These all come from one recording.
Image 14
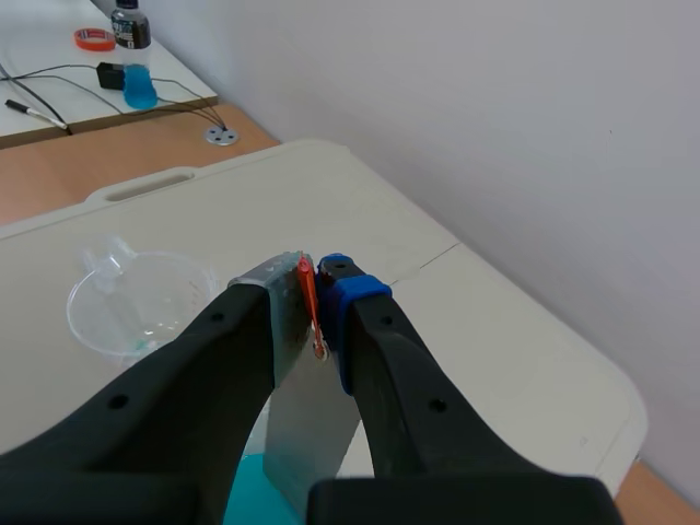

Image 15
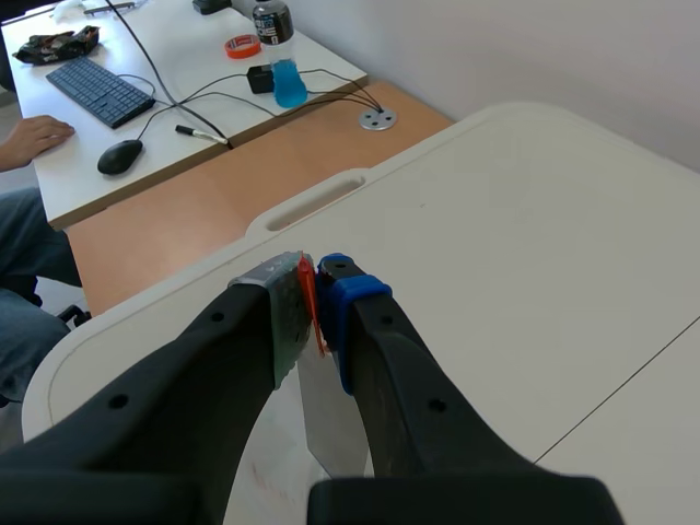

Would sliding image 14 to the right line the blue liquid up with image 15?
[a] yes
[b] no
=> [a] yes
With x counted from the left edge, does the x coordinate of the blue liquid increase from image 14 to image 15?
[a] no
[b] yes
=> [b] yes
